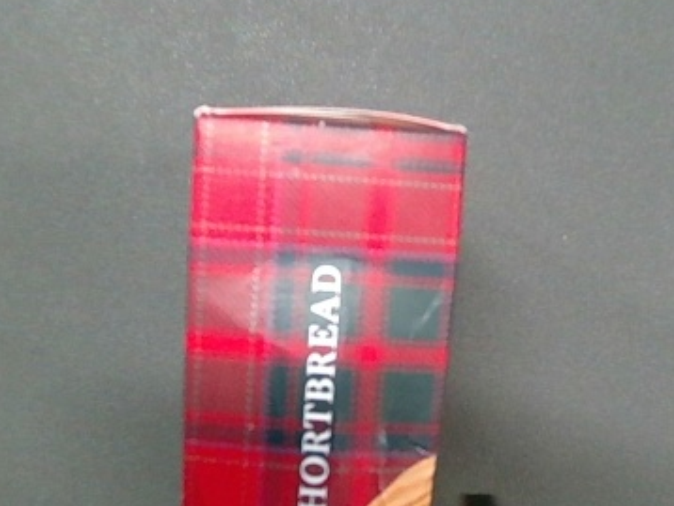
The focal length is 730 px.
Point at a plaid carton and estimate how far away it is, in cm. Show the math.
Location: (322, 209)
Opposite edges: (187, 414), (437, 427)
Span in the image = sqrt((437 - 187)^2 + (427 - 414)^2) = 250 px
True span ≈ 3.7 cm
Distance = focal length * true span / span in the image = 730 * 3.7 / 250 = 10.8 cm
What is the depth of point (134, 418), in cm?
21.3
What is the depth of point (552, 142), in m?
0.214
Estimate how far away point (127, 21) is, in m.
0.206
